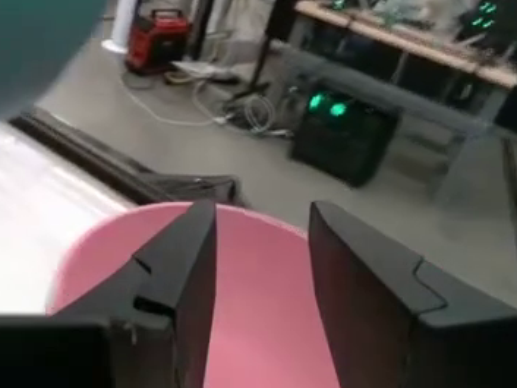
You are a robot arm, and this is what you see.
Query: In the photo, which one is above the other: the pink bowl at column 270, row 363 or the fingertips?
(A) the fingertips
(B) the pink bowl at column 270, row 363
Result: A
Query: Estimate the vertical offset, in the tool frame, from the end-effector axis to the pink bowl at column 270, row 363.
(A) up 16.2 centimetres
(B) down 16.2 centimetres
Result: B
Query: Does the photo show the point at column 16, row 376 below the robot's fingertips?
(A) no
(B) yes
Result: B
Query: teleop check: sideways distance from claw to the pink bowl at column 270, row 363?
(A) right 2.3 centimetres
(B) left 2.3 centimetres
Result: A
